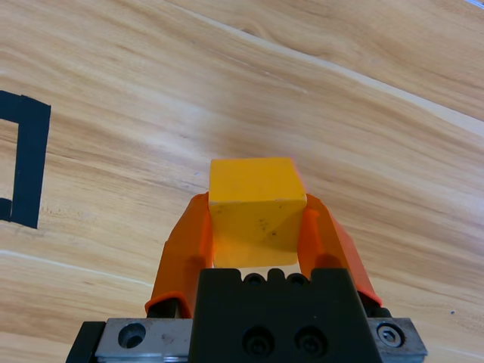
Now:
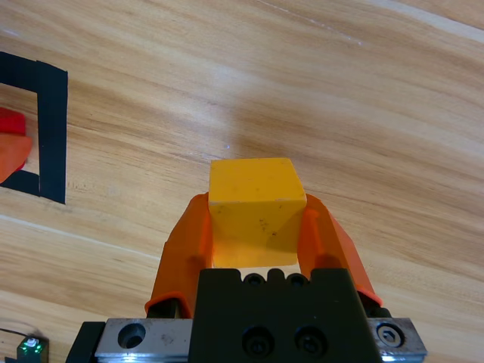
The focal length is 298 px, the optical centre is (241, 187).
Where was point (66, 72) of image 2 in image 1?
[49, 107]
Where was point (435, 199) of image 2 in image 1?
[372, 217]
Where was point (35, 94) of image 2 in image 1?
[17, 124]
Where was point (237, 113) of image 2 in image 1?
[206, 145]
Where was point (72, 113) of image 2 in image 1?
[52, 143]
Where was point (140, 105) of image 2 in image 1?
[118, 137]
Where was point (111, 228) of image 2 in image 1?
[83, 251]
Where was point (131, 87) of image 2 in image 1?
[111, 121]
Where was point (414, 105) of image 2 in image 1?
[350, 141]
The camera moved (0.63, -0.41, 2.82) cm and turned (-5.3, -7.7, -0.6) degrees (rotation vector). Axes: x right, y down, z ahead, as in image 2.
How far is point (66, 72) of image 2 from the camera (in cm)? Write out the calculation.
Match in image 1: (49, 107)
Lens distortion: small
With the camera's turn undone = (49, 107) rotated by (5.3, 7.7, 0.6) degrees = (98, 82)
Shift in x = 98 - 66 = 32 px
Pixels from centre = 98 - 241 = -143 px
Depth = (focal length × move right - pixels from centre × move ahead) / shift = (298 × 0.63 - (-143) × 2.82) / 32 = (187.74 - (-403.26)) / 32 = 591 / 32 = 18.5 cm
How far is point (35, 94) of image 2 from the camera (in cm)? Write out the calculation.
Match in image 1: (17, 124)
Lens distortion: small
With the camera's turn undone = (17, 124) rotated by (5.3, 7.7, 0.6) degrees = (71, 99)
Shift in x = 71 - 35 = 36 px
Pixels from centre = 71 - 241 = -170 px
Depth = (focal length × move right - pixels from centre × move ahead) / shift = (298 × 0.63 - (-170) × 2.82) / 36 = (187.74 - (-479.4)) / 36 = 667.14 / 36 = 18.5 cm
